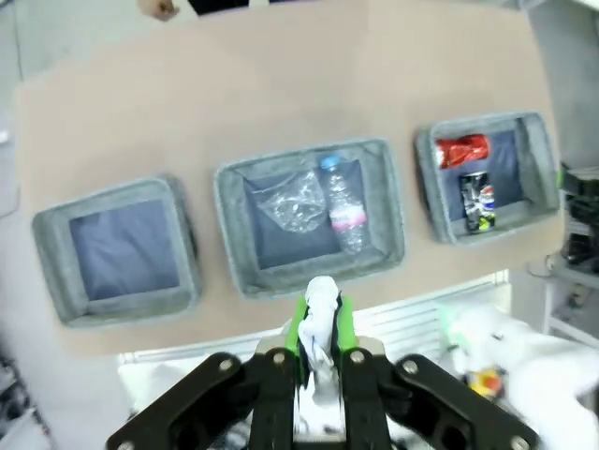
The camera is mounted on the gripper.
> Which one is closer to the lens, point (x=552, y=408) or point (x=208, y=433), in this image? Tell me briefly.
Point (x=208, y=433), it seems.
> Not the pixel distance, the real one: how far is point (x=157, y=165) from point (x=76, y=37)? [inches] Tell me briefly.
approx 55.6 inches
> Order point (x=371, y=353) and point (x=36, y=188) by distance to the camera: which is closest? Tell me briefly.
Point (x=371, y=353), it seems.
> Range to point (x=76, y=37)? [inches] Tell me briefly.
Depth: 48.8 inches.
> What's the distance from my viewpoint to point (x=157, y=165)? [inches] Tell me briefly.
The camera is 21.9 inches from point (x=157, y=165).
> If I'm looking through this camera, how far away is point (x=458, y=260)? [inches] Tell me briefly.
Somewhere near 25.4 inches.
